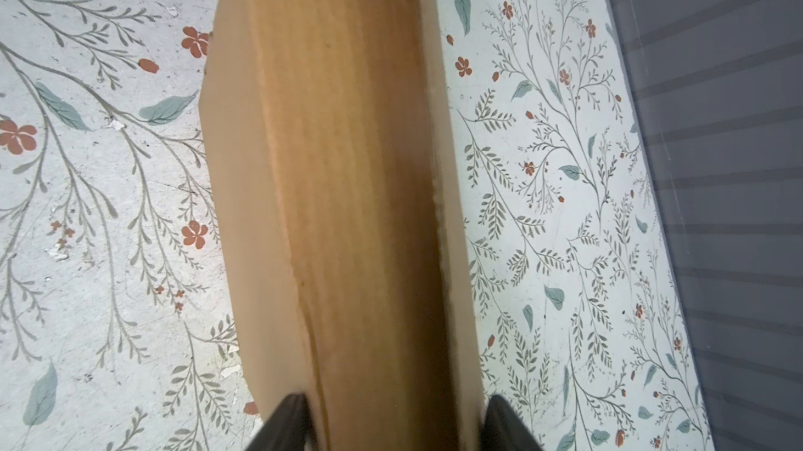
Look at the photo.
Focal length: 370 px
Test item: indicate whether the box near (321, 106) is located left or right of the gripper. left
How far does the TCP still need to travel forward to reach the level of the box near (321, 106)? 1.1 in
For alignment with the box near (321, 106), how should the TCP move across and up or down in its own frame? left 0.6 in, up 2.6 in
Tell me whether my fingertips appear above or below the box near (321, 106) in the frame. below
